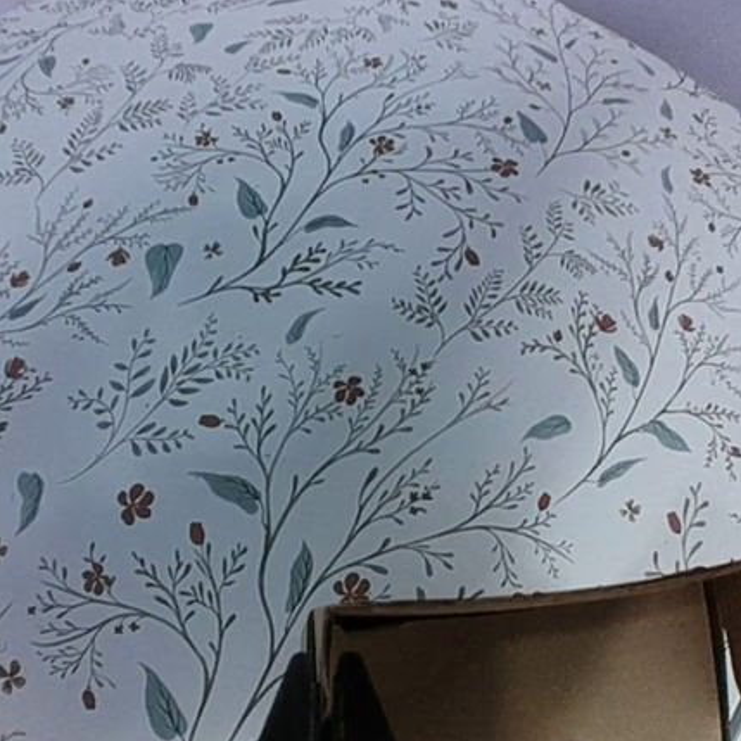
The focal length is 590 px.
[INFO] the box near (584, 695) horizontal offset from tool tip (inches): right: 2.4
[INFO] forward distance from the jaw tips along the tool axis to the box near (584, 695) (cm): 1.1
